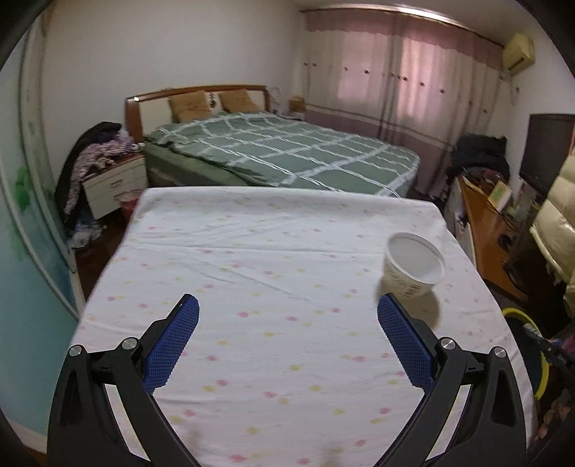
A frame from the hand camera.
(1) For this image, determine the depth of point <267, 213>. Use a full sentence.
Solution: From the viewpoint of this photo, point <267, 213> is 36.5 cm away.
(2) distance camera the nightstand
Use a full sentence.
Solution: The camera's distance to the nightstand comes out to 134.8 cm.
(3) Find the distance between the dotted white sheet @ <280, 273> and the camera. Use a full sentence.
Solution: In this image, the depth of the dotted white sheet @ <280, 273> is roughly 26.8 cm.
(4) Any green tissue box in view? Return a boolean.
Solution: False
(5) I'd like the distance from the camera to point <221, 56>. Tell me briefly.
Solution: The depth at point <221, 56> is 186.8 cm.
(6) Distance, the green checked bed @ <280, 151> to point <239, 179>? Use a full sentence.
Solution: The vector from the green checked bed @ <280, 151> to point <239, 179> has a length of 45.8 cm.
